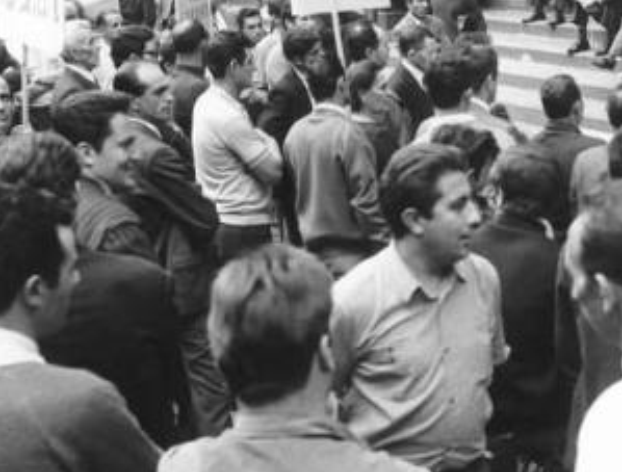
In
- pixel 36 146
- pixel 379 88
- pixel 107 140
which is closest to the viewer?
pixel 36 146

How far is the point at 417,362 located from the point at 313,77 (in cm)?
383

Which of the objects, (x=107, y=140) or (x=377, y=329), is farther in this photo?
(x=107, y=140)

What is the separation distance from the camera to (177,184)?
23.1 ft

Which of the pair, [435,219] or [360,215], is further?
[360,215]

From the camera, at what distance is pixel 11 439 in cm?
325

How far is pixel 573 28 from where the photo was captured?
19109 millimetres

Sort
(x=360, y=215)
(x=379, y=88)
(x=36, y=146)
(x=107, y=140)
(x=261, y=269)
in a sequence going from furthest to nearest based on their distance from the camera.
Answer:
(x=379, y=88) > (x=360, y=215) > (x=107, y=140) > (x=36, y=146) > (x=261, y=269)

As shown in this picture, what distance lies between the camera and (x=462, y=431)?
4610 millimetres

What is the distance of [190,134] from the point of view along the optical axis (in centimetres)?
953

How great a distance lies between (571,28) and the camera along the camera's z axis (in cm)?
1919

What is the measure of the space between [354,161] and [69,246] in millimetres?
4328

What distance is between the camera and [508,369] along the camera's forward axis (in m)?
5.34

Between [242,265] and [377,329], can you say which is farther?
[377,329]

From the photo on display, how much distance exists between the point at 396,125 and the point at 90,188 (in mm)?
3353

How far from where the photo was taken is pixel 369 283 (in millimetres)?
4577

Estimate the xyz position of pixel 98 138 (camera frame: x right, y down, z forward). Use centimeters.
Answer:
(-79, -36, 659)

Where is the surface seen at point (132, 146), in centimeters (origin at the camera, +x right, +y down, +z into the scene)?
(-68, -34, 671)

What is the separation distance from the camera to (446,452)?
4600 mm

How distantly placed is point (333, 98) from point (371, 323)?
12.9 ft

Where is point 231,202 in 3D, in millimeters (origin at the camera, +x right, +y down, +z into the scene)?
(-375, -158, 8336)

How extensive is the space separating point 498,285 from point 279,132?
15.8ft

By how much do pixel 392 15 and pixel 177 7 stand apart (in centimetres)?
1001
